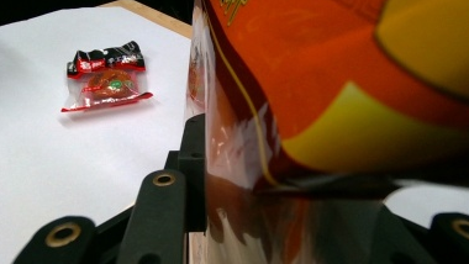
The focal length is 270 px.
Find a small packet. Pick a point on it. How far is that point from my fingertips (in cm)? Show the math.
Where the fingertips would meet: pixel (235, 131), depth ≈ 11.2 cm
Small packet: pixel (106, 77), depth ≈ 38.9 cm
Ahead = object depth - fingertip depth = 38.9 - 11.2 = 27.7 cm
Right of the fingertips ≈ -16.5 cm
Down from the fingertips ≈ -6.3 cm
Distance = √(ahead² + right² + down²) = √(27.7² + (-16.5)² + (-6.3)²) = 32.9 cm
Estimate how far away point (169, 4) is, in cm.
154.4
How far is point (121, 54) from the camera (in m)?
0.45
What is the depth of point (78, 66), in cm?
42.0
